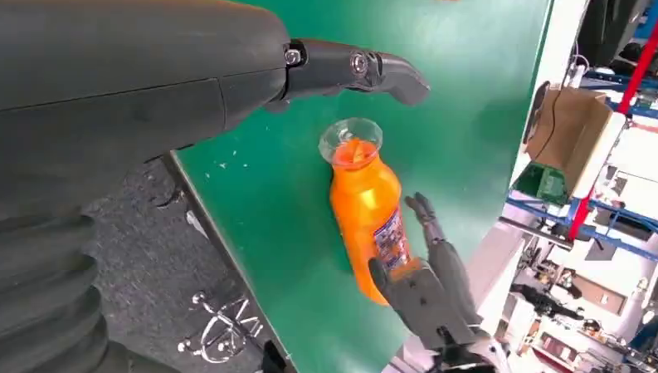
Operator: From this vantage point, how far off is pixel (413, 240) (centimetres)? Round it. Tell me briefly.
Robot: The camera's distance to pixel (413, 240) comes out to 63cm.
Operator: Report the depth value at pixel (330, 184). [centimetres] Round it. Tell me briefly.
Robot: The range from the camera to pixel (330, 184) is 40cm.
Operator: Looking at this photo, what's the depth of pixel (345, 101) (centimetres)? Round it. Tell me briefly.
Robot: The z-distance from the camera to pixel (345, 101) is 36cm.
Operator: Given 19cm, is pixel (335, 235) nearer the camera than that? Yes or no?
Robot: No.
Operator: How far are pixel (345, 101) and pixel (335, 235) from each other (centimetres)? Round it. Tell me briefly.
Robot: The distance of pixel (345, 101) from pixel (335, 235) is about 17cm.
Operator: Along the viewing direction, how far away is pixel (321, 160) (centimetres)? Round it. Tell me briefly.
Robot: The depth at pixel (321, 160) is 37cm.
